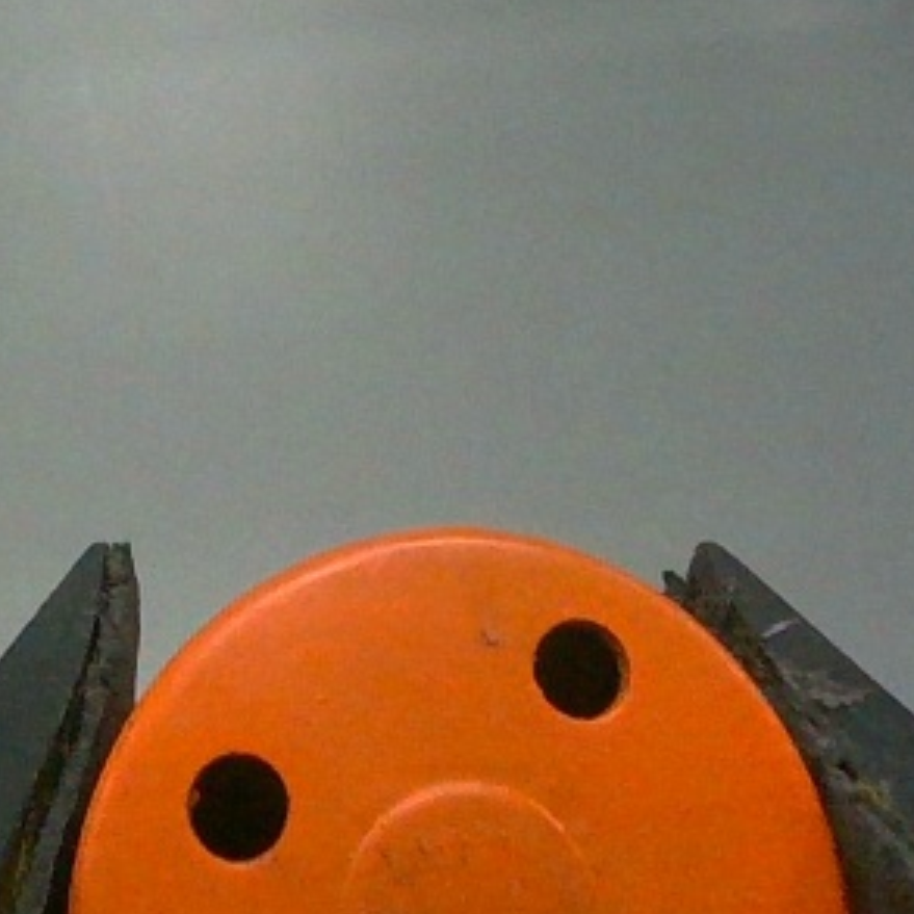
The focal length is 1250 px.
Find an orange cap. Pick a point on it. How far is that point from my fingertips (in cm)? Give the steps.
Where the fingertips would meet: pixel (387, 591), depth ≈ 10.1 cm
Orange cap: pixel (457, 784), depth ≈ 7.2 cm
Forward = object depth − fingertip depth = 7.2 − 10.1 = -2.9 cm
Right of the fingertips ≈ 0.2 cm
Down from the fingertips ≈ 0.5 cm
Total distance = √(forward² + right² + down²) = √((-2.9)² + 0.2² + 0.5²) = 2.9 cm
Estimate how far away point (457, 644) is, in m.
0.076
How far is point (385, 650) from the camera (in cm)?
7.6
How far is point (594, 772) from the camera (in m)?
0.073
